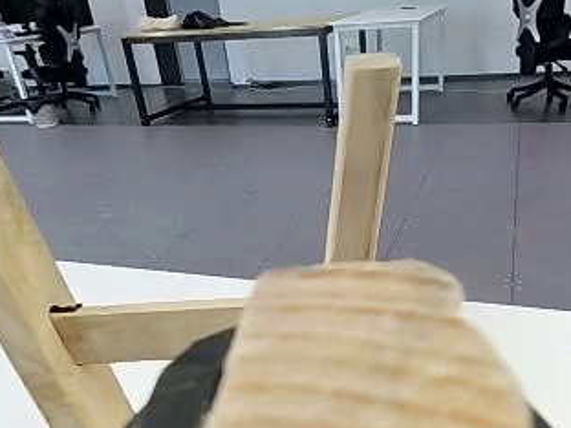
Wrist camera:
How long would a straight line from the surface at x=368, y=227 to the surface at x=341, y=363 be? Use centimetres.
approx. 8.7cm
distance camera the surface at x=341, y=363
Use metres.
approx. 0.069m
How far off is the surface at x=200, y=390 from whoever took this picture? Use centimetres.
approx. 7.2cm
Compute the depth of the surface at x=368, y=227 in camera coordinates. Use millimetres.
approx. 154mm
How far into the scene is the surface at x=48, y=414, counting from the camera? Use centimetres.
approx. 17.0cm
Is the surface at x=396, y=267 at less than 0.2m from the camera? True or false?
true
